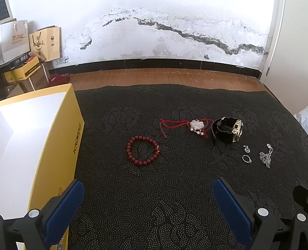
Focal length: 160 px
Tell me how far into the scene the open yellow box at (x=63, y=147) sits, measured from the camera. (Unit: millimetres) 220 millimetres or so.
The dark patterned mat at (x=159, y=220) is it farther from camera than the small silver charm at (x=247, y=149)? No
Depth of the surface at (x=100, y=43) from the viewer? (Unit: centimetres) The depth is 134.6 centimetres.
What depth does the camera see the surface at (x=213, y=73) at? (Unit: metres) It's roughly 1.580 metres from the lens.
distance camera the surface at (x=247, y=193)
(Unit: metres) It's 0.235 metres away.
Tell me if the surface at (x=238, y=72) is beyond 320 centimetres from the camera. No
